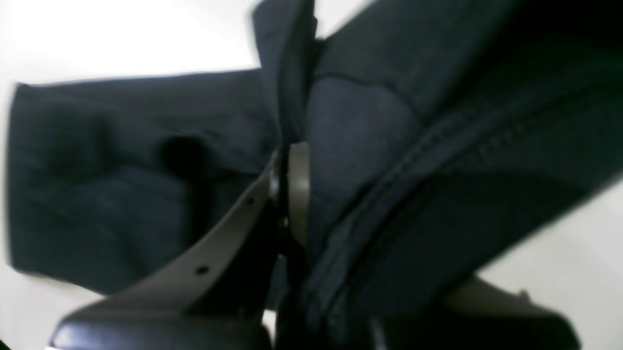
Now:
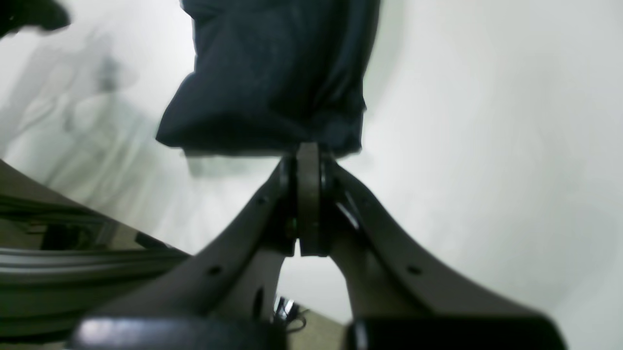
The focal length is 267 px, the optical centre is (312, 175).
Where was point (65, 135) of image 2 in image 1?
out of view
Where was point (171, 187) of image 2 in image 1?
[12, 309]
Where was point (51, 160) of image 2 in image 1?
out of view
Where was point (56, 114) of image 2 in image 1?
out of view
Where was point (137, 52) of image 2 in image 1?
out of view
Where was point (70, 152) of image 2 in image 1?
out of view
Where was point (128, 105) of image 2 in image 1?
out of view
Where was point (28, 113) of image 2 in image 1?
out of view
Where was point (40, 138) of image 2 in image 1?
out of view
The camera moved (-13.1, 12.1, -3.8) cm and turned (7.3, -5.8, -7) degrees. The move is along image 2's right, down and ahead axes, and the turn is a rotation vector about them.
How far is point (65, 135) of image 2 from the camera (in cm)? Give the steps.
In image 1: out of view, so can't triangulate
Depth by eye ~ 37.3 cm
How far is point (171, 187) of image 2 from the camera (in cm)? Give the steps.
In image 1: (12, 309)
Lens distortion: too large to triangulate
Depth by eye ~ 32.0 cm
